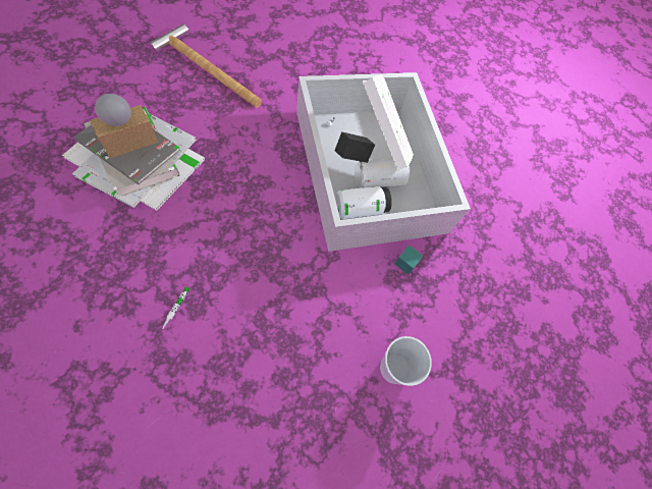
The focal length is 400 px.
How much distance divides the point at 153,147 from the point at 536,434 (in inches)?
39.19

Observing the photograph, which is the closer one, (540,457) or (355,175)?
(540,457)

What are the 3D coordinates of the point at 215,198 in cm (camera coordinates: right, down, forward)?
(-24.4, -10.4, 92.0)

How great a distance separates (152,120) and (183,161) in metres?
0.112

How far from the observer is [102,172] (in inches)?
35.25

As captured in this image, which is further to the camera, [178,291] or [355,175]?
[355,175]

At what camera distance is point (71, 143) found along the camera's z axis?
0.939 metres

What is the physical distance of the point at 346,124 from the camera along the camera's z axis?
3.446ft

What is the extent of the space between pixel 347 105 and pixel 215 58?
1.251 ft

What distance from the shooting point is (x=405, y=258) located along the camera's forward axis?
0.862 m

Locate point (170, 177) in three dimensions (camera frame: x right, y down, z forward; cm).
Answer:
(-33.6, -14.6, 90.6)

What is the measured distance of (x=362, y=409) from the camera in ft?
2.498

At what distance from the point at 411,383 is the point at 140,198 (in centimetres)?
67.0

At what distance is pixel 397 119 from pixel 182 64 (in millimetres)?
594

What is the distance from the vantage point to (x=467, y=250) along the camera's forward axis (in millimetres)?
934

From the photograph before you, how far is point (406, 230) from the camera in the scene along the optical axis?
0.878 metres

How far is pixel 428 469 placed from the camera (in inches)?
28.66

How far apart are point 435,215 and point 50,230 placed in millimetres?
784

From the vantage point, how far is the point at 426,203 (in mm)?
974

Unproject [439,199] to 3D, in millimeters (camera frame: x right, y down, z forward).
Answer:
(276, -109, 943)
